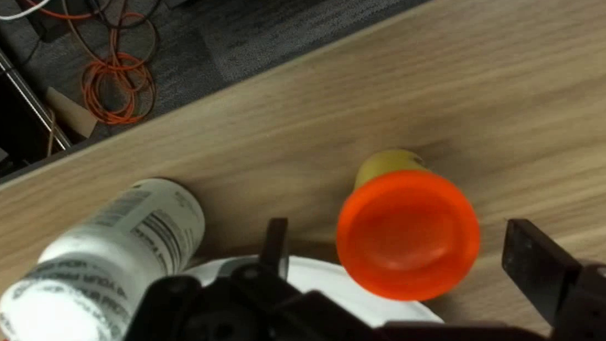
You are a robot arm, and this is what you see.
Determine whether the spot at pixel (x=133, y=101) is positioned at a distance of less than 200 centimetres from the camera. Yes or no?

Yes.

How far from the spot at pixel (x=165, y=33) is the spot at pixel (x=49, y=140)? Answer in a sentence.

The spot at pixel (x=49, y=140) and the spot at pixel (x=165, y=33) are 49.8 centimetres apart.

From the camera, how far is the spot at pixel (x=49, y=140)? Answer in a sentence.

The camera is separated from the spot at pixel (x=49, y=140) by 130.9 centimetres.

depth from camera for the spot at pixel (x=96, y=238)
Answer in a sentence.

Seen from the camera, the spot at pixel (x=96, y=238) lies at a depth of 15.2 centimetres.

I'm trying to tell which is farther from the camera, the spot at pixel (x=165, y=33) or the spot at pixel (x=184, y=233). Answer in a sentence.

Of the spot at pixel (x=165, y=33) and the spot at pixel (x=184, y=233), the one sitting further away is the spot at pixel (x=165, y=33).

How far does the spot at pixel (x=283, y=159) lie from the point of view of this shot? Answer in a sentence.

In camera coordinates, the spot at pixel (x=283, y=159) has a depth of 19.8 centimetres.

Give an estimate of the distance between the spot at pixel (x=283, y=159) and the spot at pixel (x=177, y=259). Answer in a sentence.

The estimated distance from the spot at pixel (x=177, y=259) to the spot at pixel (x=283, y=159) is 6.6 centimetres.

